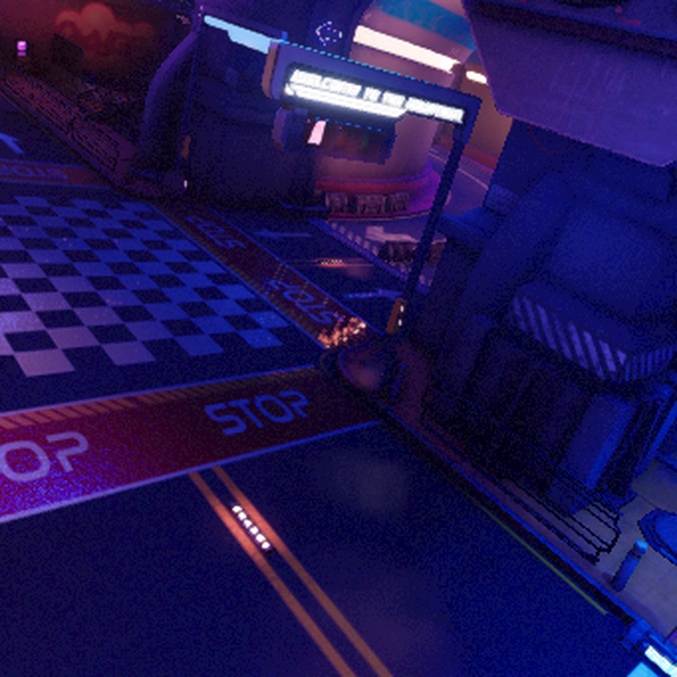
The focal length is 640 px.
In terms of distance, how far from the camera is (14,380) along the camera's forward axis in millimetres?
12806

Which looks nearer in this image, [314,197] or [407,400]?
[407,400]

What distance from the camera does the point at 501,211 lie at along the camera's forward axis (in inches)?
671

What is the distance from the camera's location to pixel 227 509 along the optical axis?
1118 centimetres

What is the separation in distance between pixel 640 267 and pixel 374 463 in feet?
22.1

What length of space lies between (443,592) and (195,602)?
4.10 meters

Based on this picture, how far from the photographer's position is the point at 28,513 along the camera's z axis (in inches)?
394

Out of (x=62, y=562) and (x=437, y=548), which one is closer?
(x=62, y=562)

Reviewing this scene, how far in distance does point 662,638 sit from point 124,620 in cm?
878

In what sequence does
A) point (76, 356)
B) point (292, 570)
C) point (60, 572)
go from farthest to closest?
point (76, 356)
point (292, 570)
point (60, 572)

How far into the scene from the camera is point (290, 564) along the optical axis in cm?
1044

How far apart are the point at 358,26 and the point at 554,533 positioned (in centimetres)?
2458

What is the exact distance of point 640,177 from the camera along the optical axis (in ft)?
38.5

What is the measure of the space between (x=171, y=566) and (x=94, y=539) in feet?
4.13

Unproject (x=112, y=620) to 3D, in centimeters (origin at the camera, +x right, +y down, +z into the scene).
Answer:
(-301, 376, 877)

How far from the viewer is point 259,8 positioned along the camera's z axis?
24506 mm

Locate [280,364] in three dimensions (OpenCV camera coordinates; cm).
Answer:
(-143, 62, 1625)

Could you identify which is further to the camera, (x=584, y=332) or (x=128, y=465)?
(x=584, y=332)

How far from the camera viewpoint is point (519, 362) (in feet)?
45.0

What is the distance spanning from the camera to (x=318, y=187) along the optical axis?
30992 millimetres

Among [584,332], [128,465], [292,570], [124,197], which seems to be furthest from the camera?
[124,197]

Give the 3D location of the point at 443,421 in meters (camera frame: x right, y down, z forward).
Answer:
(2.58, 1.99, 15.44)

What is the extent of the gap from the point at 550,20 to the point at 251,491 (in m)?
9.32
